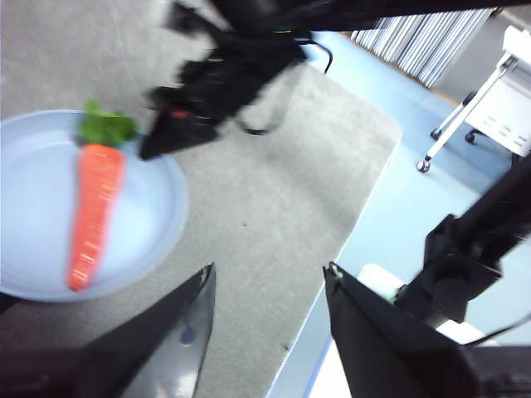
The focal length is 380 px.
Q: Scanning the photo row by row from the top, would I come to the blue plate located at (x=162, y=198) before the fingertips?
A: yes
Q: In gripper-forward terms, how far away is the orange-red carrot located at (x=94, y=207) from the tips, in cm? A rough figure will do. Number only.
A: 25
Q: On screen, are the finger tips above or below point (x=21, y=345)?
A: above
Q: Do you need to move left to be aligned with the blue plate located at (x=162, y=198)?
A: yes
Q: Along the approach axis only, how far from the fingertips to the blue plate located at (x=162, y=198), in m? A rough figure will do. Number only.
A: 0.30
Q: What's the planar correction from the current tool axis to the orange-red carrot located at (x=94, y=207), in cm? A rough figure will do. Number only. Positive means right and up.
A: -19, -7
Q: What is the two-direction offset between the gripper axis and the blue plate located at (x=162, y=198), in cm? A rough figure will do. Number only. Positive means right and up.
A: -13, -8
